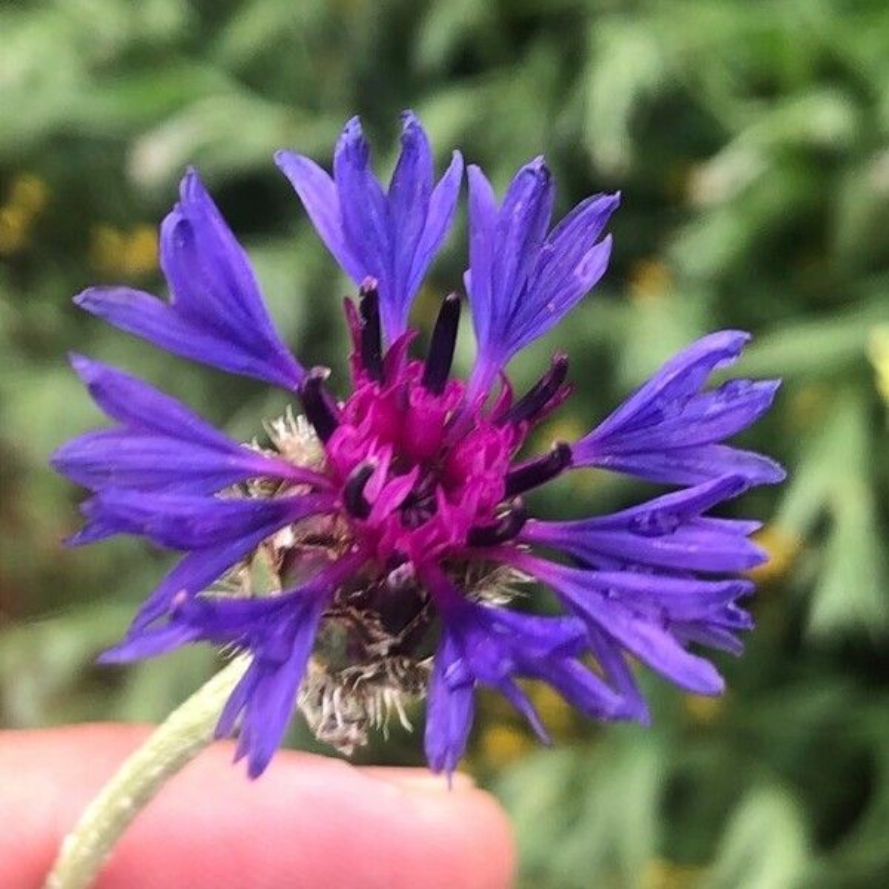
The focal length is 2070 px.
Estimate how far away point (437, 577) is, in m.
0.116
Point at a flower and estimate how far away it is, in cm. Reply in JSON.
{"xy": [415, 474], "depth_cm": 11.9}
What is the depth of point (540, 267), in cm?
12.6
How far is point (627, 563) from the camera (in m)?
0.122
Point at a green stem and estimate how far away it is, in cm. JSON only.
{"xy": [142, 780], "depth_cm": 12.3}
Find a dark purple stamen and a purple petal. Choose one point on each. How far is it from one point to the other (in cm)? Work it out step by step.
Dark purple stamen: pixel (371, 329), depth ~ 12.4 cm
Purple petal: pixel (159, 442), depth ~ 11.4 cm
Gap in the image plane ~ 1.3 cm
Depth gap = 12.4 - 11.4 = 1.0 cm
Total distance = sqrt(gap in the image plane**2 + depth gap**2) = sqrt(1.3**2 + 1.0**2) = 1.6 cm
